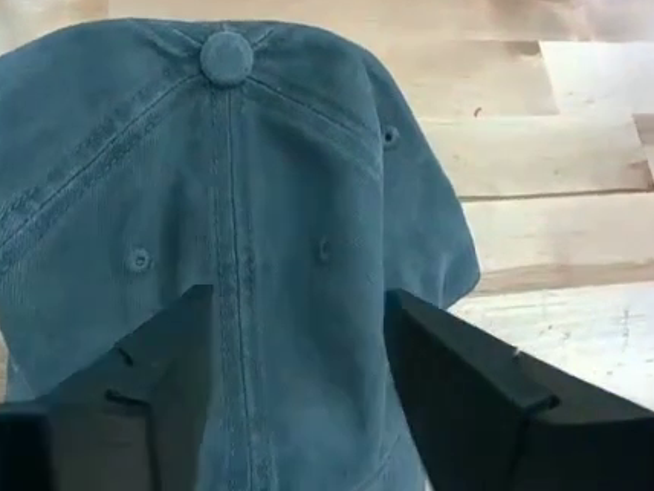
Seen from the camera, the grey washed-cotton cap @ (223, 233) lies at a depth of 0.162 meters.
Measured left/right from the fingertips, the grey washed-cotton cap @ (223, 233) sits 0.022 meters to the left.
